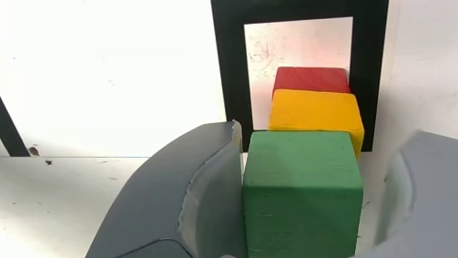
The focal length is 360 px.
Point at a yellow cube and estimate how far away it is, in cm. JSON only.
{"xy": [297, 109], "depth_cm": 17.1}
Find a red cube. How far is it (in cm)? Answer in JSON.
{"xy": [290, 77], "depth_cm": 20.7}
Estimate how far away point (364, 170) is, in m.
0.247
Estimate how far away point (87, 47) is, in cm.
23.0
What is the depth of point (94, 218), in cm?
31.9
